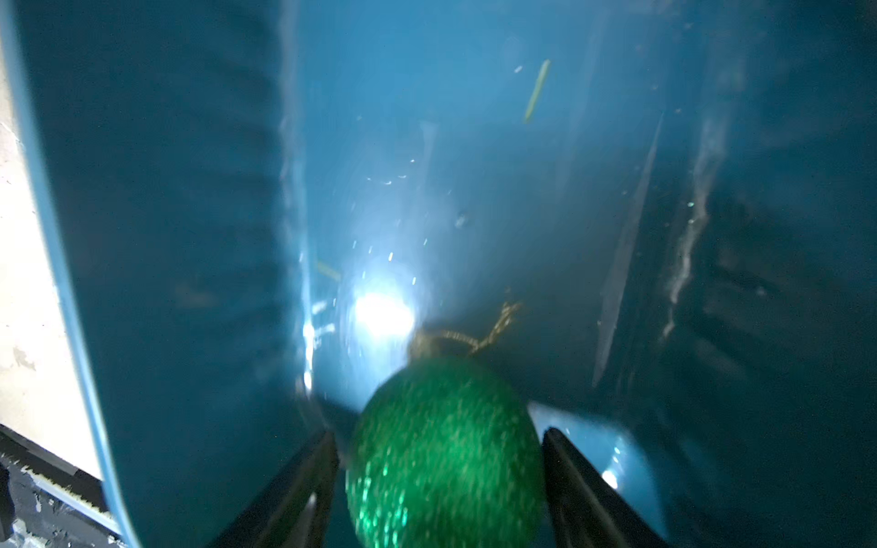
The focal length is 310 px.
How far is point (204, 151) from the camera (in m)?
0.090
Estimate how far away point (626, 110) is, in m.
0.087
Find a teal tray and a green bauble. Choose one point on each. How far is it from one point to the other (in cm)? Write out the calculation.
Teal tray: pixel (166, 237), depth ≈ 8.6 cm
Green bauble: pixel (446, 456), depth ≈ 7.6 cm
Offset across the image ≈ 9.4 cm
Depth offset = 8.6 − 7.6 = 1.0 cm
Total distance = √(offset across the image² + depth offset²) = √(9.4² + 1.0²) = 9.5 cm
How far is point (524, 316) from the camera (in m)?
0.108
